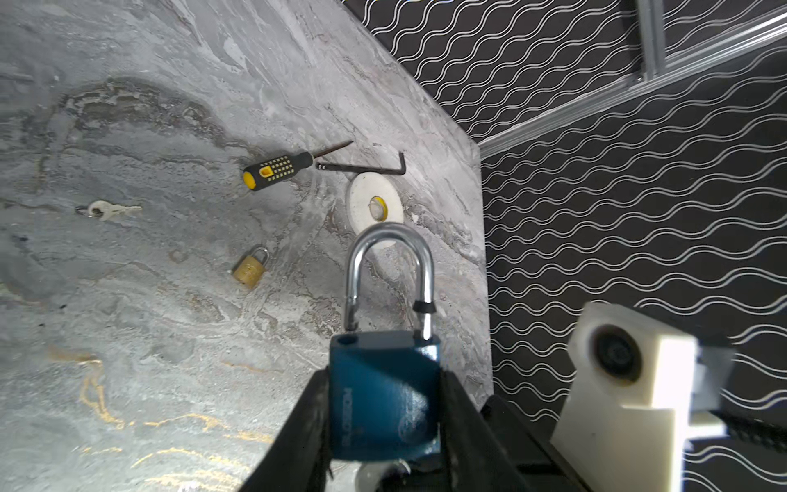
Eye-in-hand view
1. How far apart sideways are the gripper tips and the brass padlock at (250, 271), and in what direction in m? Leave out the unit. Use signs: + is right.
-0.140
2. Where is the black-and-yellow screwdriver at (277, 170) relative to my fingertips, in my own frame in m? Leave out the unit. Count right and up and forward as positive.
(-0.120, 0.004, 0.248)
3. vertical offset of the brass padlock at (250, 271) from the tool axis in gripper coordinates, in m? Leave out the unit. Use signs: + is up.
-0.078
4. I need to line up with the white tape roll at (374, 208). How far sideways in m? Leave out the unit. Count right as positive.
-0.015
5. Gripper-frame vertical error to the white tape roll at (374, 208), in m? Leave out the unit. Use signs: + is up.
-0.082
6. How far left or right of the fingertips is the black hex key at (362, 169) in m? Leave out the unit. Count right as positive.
-0.034
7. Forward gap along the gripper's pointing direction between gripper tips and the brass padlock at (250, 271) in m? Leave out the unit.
0.181
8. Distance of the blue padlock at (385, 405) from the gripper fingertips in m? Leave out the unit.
0.013
